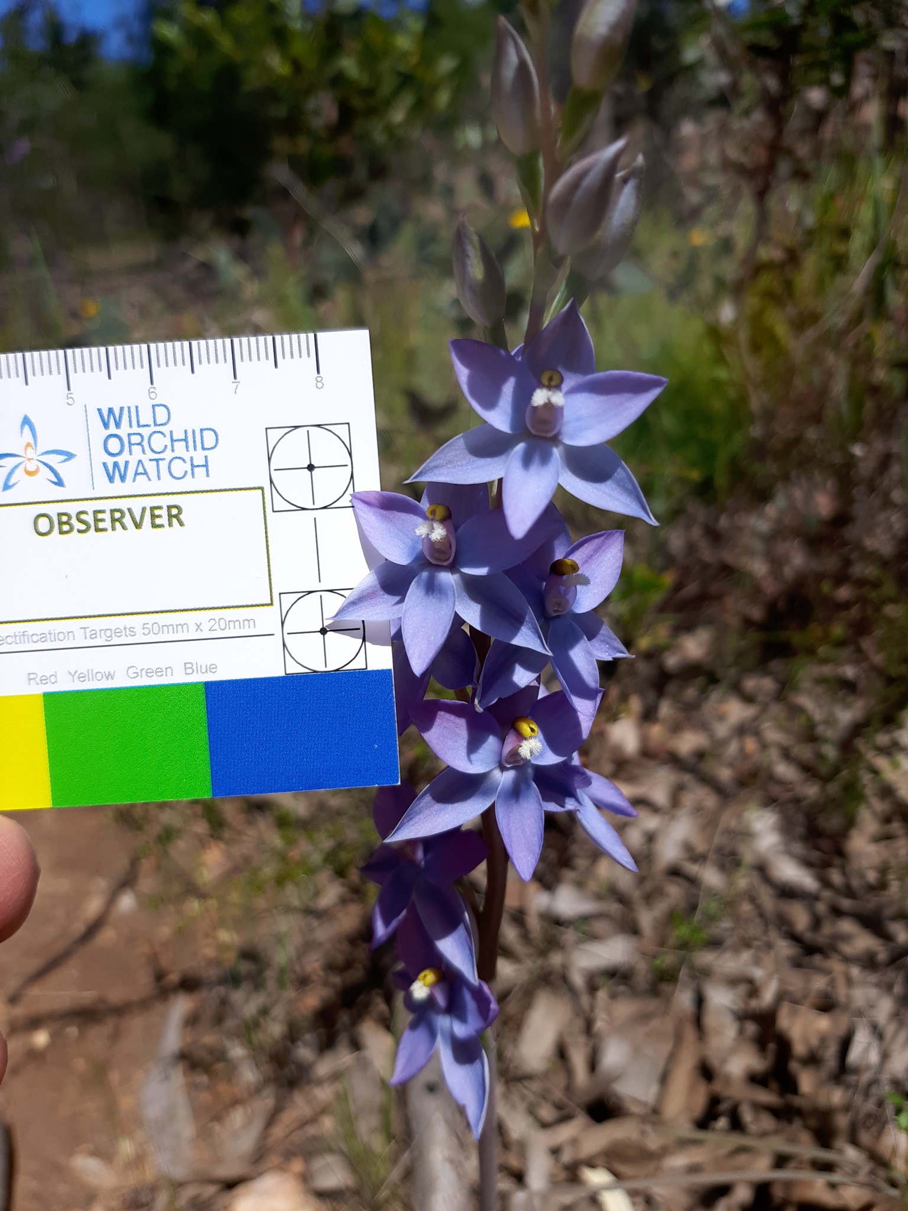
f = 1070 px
Input: How long is the unopened orchid bud located at x=515, y=92 in reality, in centimeters? Number only.
Output: 1.5
Input: How far from the camera would you say the green color swatch located at x=127, y=745 is, in centimeters? Number only.
Output: 14.0
Input: What's the crosshair target located at x=321, y=634's width, in centimeters? Number only.
Output: 0.9
